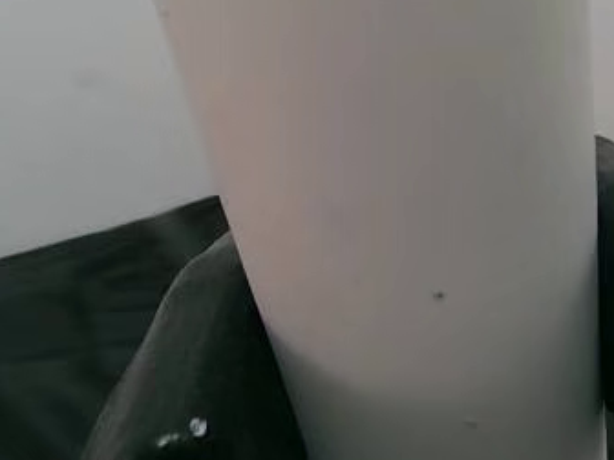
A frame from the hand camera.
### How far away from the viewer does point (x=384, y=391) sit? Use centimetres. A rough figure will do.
Roughly 7 centimetres.

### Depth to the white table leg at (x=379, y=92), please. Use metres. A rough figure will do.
Roughly 0.06 metres.

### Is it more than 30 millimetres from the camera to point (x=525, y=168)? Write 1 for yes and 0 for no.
1

